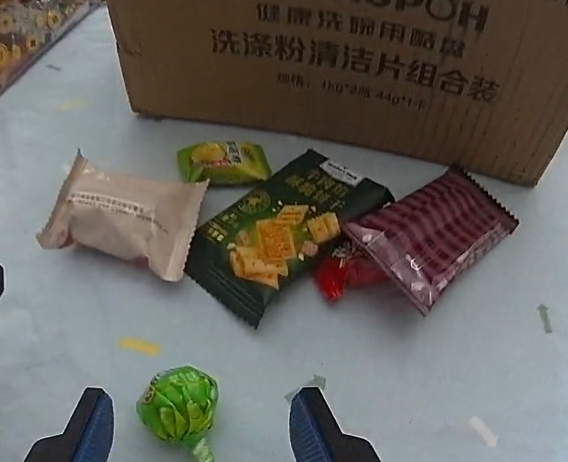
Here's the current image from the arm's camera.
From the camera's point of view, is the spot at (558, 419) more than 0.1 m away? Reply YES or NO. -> YES
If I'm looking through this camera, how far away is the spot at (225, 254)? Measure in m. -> 0.174 m
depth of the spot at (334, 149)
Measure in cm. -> 23.2 cm
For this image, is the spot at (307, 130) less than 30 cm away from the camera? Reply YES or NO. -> YES
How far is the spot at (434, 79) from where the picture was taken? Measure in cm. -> 19.2 cm
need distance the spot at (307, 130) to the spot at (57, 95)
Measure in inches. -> 6.5 in
